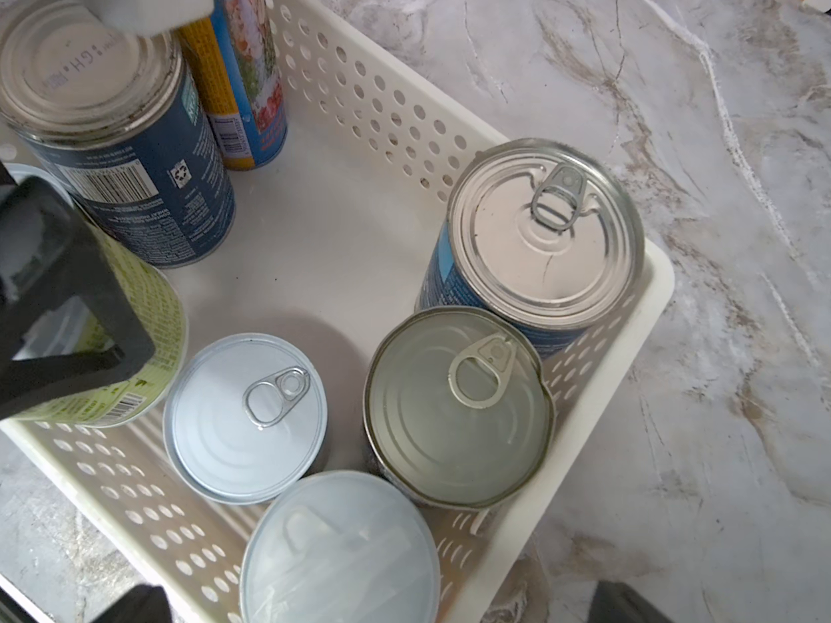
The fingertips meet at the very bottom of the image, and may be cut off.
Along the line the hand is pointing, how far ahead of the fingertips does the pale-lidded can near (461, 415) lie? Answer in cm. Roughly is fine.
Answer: 8cm
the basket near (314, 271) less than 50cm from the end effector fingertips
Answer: Yes
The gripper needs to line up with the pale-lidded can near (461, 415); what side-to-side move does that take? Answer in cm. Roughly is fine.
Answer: Right: 3cm
